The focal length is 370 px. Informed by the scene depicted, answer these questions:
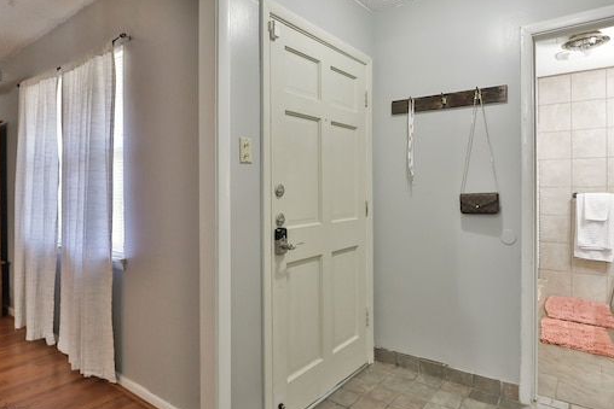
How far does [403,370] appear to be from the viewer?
2515 mm

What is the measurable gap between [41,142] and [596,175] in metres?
5.20

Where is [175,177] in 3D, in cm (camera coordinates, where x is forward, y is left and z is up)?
(197, 67, 14)

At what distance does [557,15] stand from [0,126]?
492cm

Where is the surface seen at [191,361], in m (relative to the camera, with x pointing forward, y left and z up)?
(1.94, 0.57, -0.78)

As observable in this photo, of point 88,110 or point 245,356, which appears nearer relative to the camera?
point 245,356

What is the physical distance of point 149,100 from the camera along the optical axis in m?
2.14

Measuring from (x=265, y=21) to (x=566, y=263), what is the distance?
402 centimetres

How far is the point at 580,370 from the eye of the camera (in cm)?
245

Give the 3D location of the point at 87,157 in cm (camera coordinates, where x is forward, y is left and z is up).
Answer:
(243, 138, 30)

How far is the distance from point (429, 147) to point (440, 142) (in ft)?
0.25

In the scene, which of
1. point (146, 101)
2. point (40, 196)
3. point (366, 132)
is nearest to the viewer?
point (146, 101)

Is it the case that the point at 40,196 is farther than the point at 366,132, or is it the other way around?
the point at 40,196

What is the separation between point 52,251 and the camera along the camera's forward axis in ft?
9.91

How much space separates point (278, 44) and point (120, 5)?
46.7 inches

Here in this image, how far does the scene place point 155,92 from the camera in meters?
2.10

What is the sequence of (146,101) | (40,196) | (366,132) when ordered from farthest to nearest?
(40,196), (366,132), (146,101)

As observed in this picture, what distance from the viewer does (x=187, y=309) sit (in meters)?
1.94

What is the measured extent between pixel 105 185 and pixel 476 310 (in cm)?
238

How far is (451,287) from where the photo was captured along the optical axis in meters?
2.34

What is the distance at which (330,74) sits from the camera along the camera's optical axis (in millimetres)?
2221

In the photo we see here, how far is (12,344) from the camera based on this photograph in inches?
126
